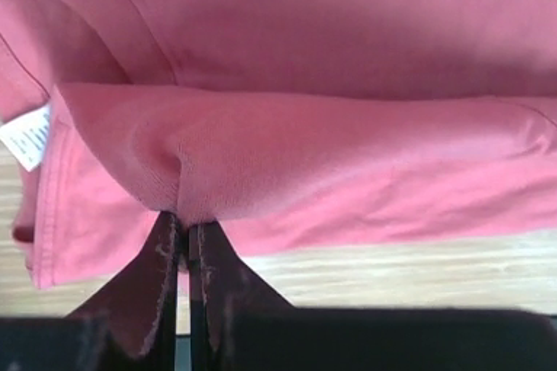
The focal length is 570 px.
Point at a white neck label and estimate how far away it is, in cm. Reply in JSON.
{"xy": [28, 136], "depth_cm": 27.3}
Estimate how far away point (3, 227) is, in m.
0.317
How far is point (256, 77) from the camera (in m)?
0.256
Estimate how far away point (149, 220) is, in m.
0.299
